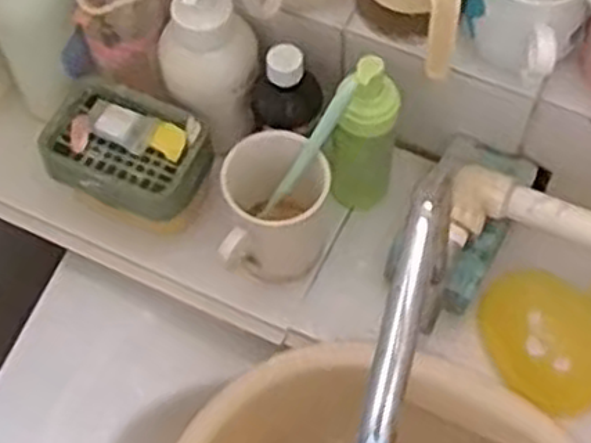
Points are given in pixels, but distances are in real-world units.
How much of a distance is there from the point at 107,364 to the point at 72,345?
3.3cm

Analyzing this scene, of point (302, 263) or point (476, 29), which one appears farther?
point (302, 263)

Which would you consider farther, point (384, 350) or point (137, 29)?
point (137, 29)

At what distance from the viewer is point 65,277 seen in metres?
0.77

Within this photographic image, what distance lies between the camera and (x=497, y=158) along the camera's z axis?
724mm

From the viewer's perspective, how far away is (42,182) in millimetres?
847

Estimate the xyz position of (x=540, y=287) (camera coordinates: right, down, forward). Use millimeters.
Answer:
(185, 49, 700)

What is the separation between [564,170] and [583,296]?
0.10 m

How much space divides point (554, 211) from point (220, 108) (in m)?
0.27

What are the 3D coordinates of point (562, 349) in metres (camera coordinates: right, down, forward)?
(0.198, 0.095, 0.691)

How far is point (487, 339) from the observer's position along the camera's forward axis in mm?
711

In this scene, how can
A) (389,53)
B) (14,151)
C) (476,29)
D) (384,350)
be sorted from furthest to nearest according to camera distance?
(14,151) > (389,53) > (476,29) > (384,350)

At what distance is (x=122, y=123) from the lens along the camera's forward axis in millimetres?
718

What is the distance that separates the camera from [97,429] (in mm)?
734

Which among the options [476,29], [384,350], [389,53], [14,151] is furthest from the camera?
[14,151]

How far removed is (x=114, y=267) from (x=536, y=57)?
0.38 meters

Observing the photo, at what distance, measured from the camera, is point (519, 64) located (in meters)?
0.63

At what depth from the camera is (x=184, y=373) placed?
2.459ft

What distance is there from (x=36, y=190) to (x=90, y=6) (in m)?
0.22

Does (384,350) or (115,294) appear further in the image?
(115,294)

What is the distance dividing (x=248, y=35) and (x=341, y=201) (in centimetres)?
15.1

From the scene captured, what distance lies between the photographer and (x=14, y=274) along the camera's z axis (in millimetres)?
1054

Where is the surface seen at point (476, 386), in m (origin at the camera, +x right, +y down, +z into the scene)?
(0.131, 0.119, 0.669)
